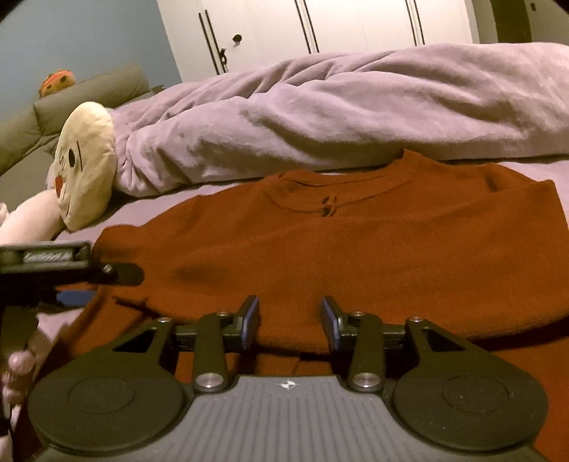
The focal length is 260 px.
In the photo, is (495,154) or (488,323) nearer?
(488,323)

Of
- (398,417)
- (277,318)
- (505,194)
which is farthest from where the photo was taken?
(505,194)

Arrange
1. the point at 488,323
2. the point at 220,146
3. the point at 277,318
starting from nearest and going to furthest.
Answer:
the point at 488,323, the point at 277,318, the point at 220,146

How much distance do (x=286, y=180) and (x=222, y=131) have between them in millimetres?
150

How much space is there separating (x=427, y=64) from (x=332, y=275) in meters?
0.35

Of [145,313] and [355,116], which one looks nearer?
[145,313]

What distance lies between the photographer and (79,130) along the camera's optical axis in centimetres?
38.1

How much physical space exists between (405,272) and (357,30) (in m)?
2.04

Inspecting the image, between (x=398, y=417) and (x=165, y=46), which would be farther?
(x=165, y=46)

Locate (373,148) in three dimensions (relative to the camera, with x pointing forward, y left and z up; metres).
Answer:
(0.303, -0.105, 0.114)

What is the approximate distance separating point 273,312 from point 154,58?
243.1 cm

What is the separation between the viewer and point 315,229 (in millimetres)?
221

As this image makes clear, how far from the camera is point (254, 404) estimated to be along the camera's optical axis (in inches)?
1.96

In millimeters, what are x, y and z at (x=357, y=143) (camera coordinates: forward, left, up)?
(306, -85, 120)

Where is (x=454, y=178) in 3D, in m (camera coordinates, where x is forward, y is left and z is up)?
(0.244, -0.182, 0.068)

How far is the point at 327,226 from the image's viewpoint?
0.722ft

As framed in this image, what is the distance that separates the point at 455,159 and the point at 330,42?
73.47 inches

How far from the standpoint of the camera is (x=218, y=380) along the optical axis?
57 millimetres

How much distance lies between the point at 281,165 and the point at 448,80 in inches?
10.92

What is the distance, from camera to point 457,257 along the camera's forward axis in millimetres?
162

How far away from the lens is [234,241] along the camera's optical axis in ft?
0.84

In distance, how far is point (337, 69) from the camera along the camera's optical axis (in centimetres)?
41.7

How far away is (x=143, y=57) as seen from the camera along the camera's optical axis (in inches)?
59.86
